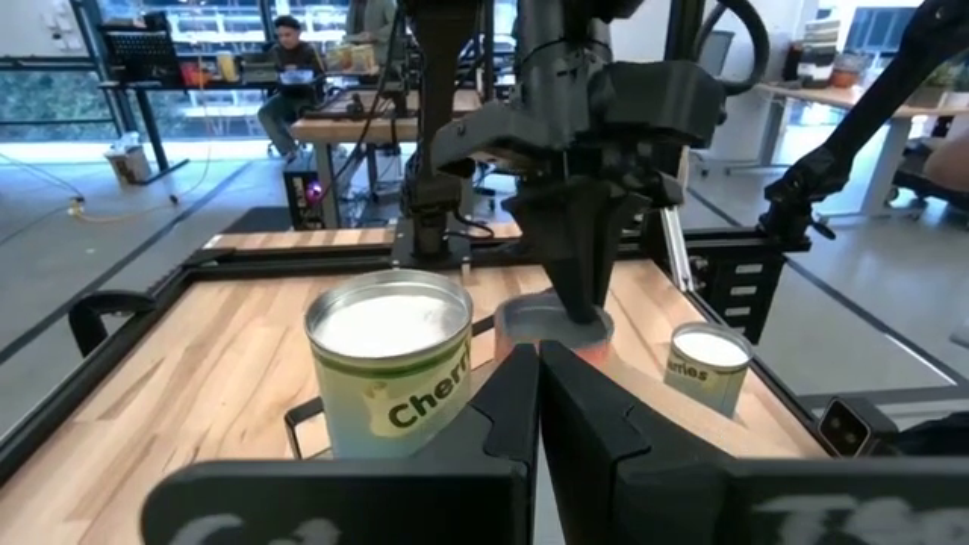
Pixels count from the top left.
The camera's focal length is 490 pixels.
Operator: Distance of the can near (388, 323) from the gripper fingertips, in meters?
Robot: Looks like 0.100 meters.
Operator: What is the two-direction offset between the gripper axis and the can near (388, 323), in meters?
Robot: Shift 0.051 meters to the left and 0.029 meters down.
